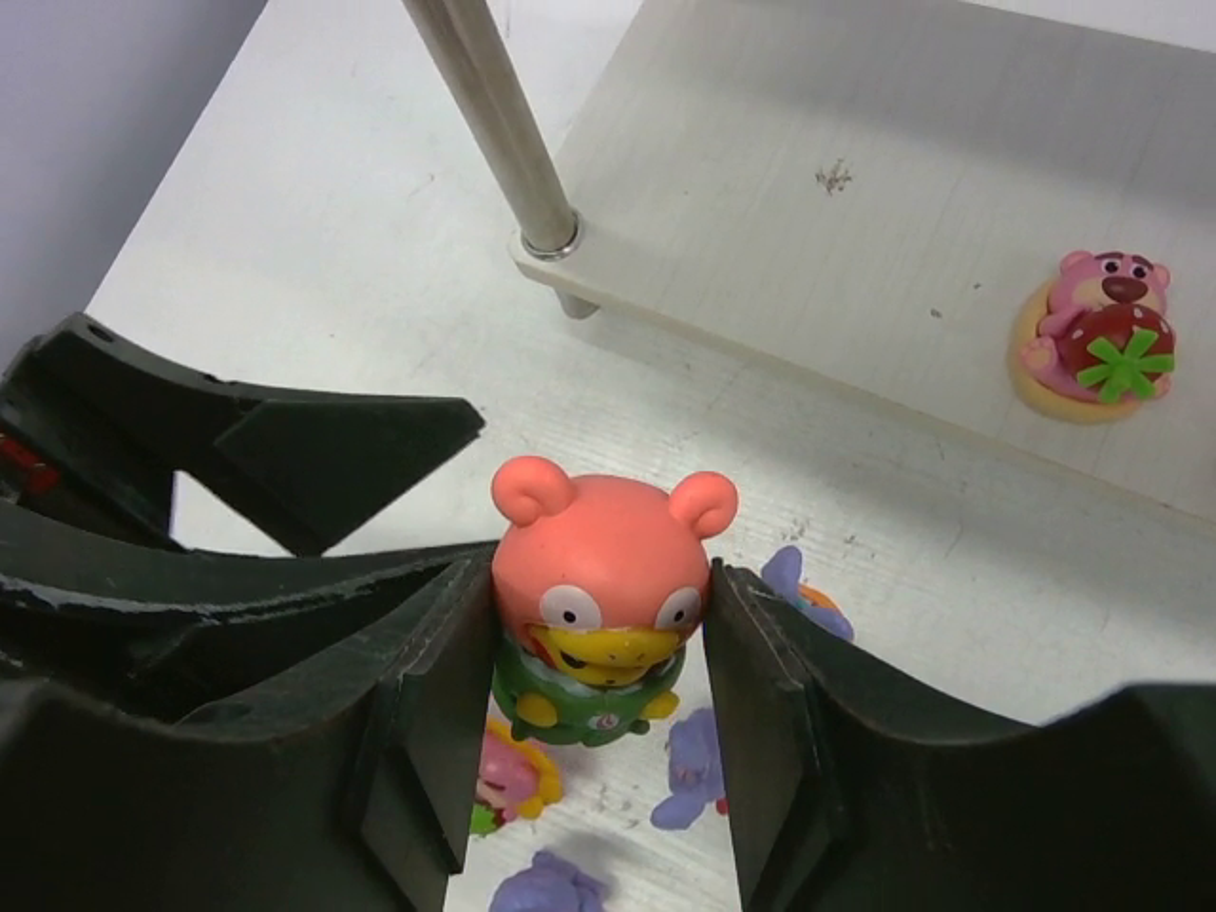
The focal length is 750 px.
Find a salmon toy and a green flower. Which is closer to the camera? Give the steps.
Salmon toy: at (601, 561), depth ≈ 12.4 cm
Green flower: at (1125, 369), depth ≈ 23.4 cm
Comparison: 12.4 < 23.4
Answer: salmon toy
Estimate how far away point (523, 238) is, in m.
0.355
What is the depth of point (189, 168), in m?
0.512
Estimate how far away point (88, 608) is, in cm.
12.0
